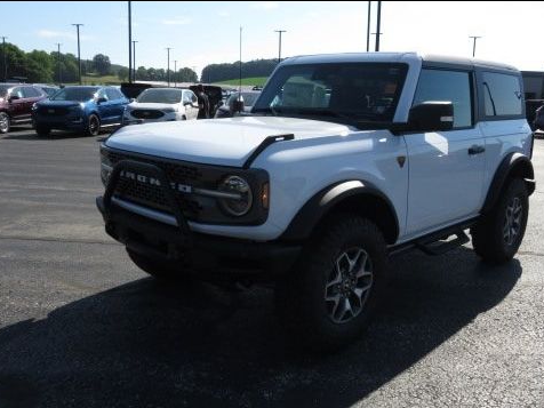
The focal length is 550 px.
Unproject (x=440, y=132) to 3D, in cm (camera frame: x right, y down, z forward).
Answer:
(140, -60, 447)

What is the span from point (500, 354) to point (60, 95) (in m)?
18.8

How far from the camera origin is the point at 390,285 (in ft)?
16.4

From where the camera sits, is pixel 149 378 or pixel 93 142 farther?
pixel 93 142

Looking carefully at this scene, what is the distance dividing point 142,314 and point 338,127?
6.76ft

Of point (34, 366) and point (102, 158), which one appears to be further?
point (102, 158)

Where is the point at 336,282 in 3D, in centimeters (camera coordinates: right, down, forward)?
(42, 52, 355)

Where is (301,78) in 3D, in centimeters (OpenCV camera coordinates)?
(26, -111, 481)

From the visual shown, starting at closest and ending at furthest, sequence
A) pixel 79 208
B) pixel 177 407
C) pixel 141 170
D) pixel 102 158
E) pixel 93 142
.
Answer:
pixel 177 407
pixel 141 170
pixel 102 158
pixel 79 208
pixel 93 142

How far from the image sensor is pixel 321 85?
15.0 feet

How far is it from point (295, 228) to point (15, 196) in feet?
22.7

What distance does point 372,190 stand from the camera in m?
3.59

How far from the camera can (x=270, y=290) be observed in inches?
193

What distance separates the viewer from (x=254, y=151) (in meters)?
3.13

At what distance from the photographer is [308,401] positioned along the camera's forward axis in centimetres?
306

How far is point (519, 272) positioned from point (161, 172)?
12.6 feet

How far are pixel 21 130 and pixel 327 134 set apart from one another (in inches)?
792

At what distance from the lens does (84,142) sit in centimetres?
1750

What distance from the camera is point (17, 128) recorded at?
72.8 feet

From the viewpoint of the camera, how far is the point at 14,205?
807cm

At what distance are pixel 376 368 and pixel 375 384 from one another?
21cm

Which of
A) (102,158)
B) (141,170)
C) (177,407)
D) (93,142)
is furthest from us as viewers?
(93,142)

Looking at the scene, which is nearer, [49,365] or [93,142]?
[49,365]
